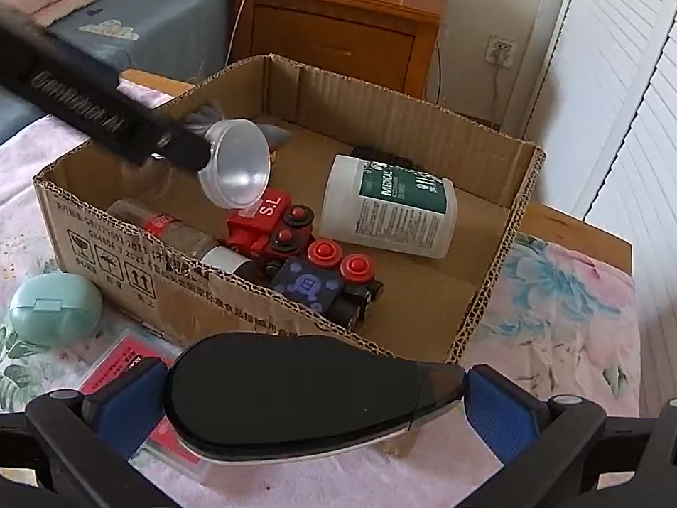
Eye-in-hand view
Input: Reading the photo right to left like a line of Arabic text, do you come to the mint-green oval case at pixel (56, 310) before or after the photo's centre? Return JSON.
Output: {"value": "after"}
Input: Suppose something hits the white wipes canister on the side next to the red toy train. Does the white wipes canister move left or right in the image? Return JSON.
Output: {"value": "right"}
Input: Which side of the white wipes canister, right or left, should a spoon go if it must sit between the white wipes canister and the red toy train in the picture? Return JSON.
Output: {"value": "left"}
